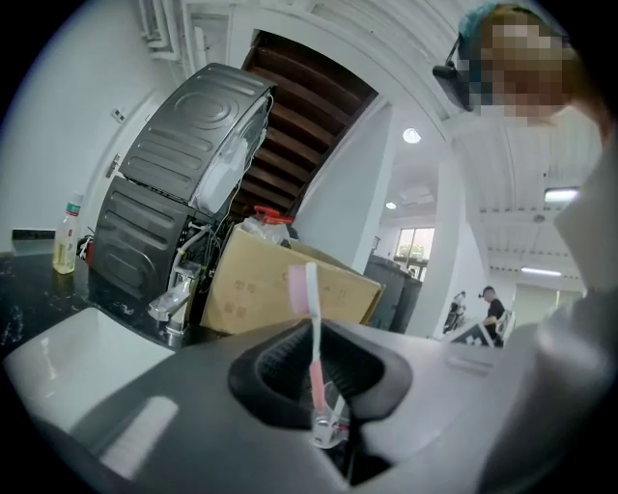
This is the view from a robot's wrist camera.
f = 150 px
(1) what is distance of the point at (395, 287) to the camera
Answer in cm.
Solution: 108.3 cm.
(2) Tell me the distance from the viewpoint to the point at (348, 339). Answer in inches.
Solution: 2.9 in.
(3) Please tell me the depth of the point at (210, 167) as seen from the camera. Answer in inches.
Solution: 20.9 in.
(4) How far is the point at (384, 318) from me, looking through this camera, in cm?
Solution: 104.4 cm.
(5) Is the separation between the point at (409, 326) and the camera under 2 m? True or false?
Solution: True.
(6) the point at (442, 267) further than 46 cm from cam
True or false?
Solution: True.
